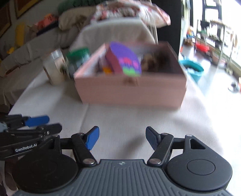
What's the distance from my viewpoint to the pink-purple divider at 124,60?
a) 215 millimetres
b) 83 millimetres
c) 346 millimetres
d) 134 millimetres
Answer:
a
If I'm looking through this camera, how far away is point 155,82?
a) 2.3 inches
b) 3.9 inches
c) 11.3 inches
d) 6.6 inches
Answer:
d
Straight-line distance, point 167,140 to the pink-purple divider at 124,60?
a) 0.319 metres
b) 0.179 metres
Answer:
b
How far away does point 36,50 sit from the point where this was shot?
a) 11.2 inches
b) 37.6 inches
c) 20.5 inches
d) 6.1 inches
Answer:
b
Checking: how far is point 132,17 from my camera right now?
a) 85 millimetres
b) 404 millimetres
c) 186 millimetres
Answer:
b
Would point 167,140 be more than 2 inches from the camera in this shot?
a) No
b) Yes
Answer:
b
